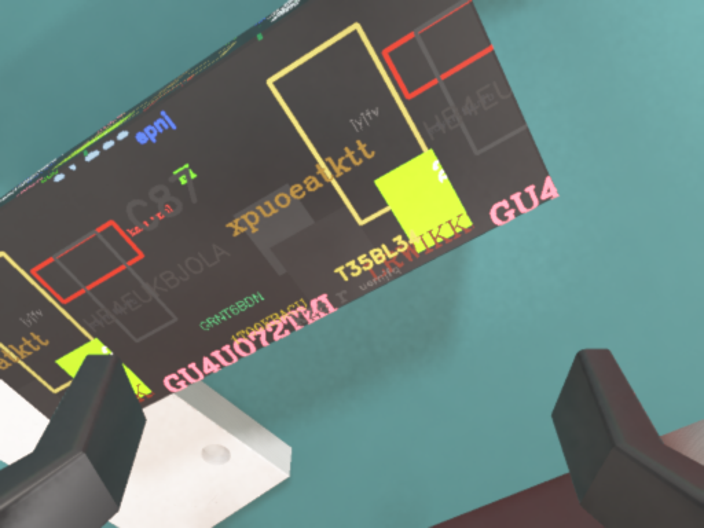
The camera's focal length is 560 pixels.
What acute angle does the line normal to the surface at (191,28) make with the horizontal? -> 90°
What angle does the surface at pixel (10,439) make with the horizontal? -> 0°
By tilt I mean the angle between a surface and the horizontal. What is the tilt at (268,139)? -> 0°
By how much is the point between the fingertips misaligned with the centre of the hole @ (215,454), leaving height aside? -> 0.148 m
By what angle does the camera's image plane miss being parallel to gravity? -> 61°
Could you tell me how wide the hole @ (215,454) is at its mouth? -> 0.014 m
